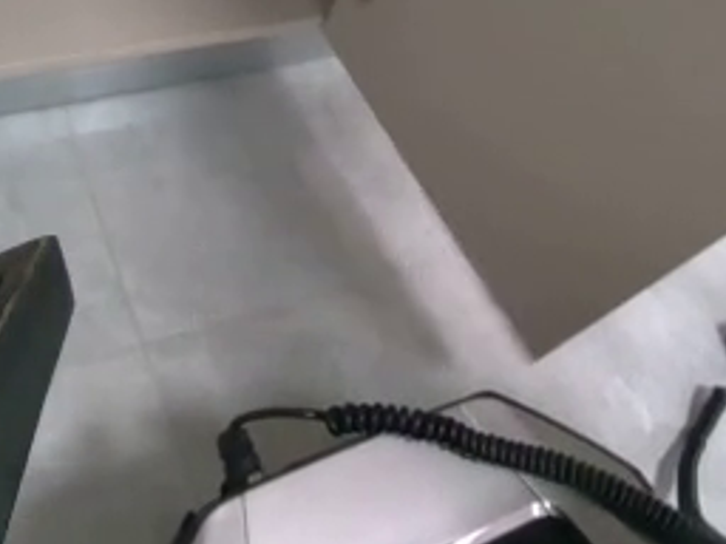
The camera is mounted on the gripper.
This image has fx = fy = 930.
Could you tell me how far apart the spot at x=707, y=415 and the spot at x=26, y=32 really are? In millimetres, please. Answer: 754 mm
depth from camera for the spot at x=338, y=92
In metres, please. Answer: 0.946 m
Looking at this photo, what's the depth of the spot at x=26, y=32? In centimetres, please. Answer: 73.9 cm
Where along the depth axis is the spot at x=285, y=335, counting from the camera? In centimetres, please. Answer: 87.9 cm
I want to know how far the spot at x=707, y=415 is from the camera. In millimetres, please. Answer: 971 mm
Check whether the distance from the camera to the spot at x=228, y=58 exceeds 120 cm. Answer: no
